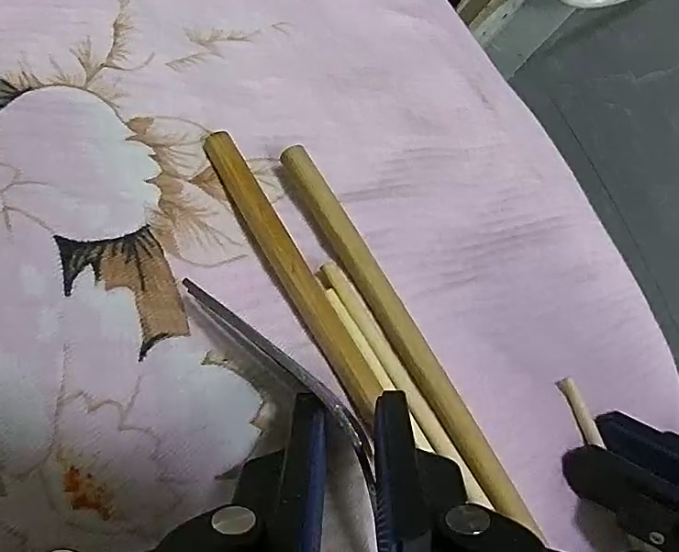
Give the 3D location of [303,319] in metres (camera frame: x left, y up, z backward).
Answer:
(0.009, -0.011, -0.145)

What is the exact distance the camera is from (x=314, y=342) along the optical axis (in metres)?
0.144

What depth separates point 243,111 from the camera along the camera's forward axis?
17.2 centimetres

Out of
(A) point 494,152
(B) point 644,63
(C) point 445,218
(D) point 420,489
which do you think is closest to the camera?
(D) point 420,489

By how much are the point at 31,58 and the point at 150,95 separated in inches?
1.50

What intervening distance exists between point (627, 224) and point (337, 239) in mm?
715

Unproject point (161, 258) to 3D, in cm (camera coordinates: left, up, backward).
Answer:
(4.3, 0.4, -13.1)

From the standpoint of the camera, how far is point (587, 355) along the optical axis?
0.196 metres

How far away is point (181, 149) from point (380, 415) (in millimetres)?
91

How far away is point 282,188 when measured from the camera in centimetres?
16.4

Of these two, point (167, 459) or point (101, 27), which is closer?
point (167, 459)

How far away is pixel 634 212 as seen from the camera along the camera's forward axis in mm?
727

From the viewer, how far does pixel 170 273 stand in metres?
0.130

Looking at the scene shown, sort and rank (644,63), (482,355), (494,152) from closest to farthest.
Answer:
(482,355)
(494,152)
(644,63)

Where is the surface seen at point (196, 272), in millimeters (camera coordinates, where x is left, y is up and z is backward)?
(35, 1, -135)

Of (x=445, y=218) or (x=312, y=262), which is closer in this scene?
(x=312, y=262)

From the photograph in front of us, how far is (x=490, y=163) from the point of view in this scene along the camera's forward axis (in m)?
0.231

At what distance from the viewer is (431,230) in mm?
188

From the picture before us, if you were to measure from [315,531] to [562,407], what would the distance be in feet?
0.394

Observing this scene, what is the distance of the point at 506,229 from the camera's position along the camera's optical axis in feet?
0.689

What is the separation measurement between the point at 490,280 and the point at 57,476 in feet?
0.482

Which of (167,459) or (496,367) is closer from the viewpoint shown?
(167,459)
